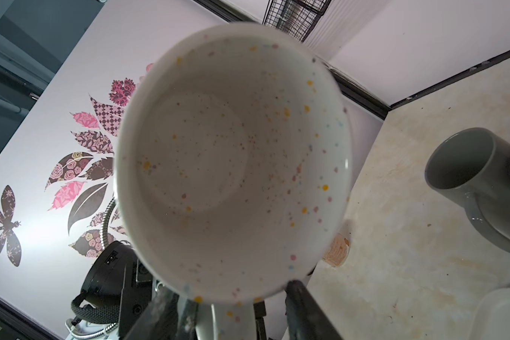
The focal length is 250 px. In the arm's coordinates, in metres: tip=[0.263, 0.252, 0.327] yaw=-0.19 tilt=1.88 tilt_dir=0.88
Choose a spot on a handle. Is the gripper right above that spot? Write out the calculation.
Handle: pixel (228, 334)
Where the gripper would land: below the picture
Gap right in the picture ≈ -0.014 m
Gap up in the picture ≈ 0.009 m
Picture right, in the arm's axes = (cos(yaw), sin(yaw)) = (cos(-0.19), sin(-0.19)) = (0.982, -0.189)
Picture up, in the arm's axes = (-sin(yaw), cos(yaw)) = (0.189, 0.982)
Move = gap right × picture right + gap up × picture up = -0.014 × (0.982, -0.189) + 0.009 × (0.189, 0.982) = (-0.012, 0.011) m
Target = tip + move = (0.263, 0.252) + (-0.012, 0.011) = (0.251, 0.263) m
Length of the move = √((-0.012)² + 0.011²) = 0.016 m
Lined up (within 0.02 m)? 0.016 < 0.02, so yes
